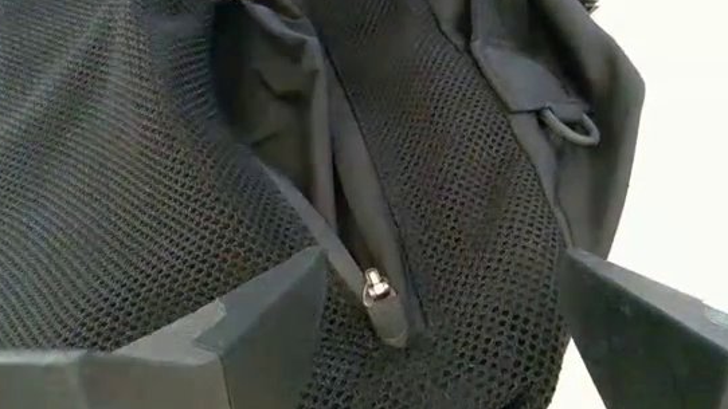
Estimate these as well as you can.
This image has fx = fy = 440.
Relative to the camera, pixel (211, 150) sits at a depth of 14.7 centimetres.
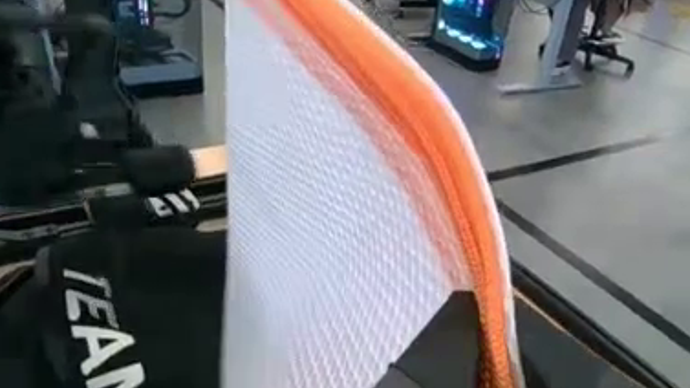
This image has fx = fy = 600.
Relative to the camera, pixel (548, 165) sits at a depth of 286.6 centimetres.
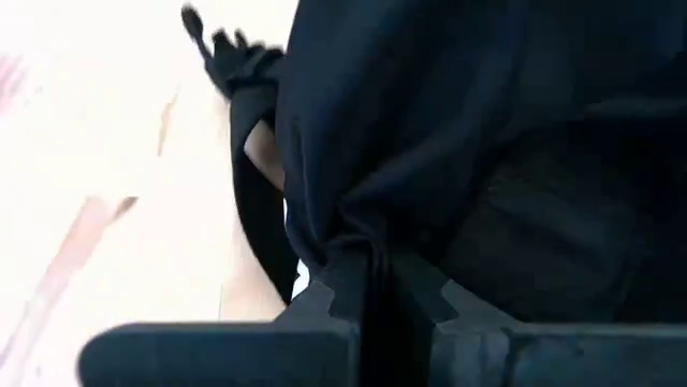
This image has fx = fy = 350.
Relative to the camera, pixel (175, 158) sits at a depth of 17.4 centimetres.
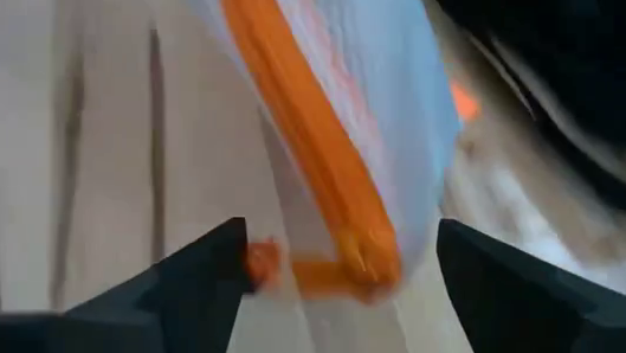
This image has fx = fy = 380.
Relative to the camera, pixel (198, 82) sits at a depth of 17.9 centimetres.
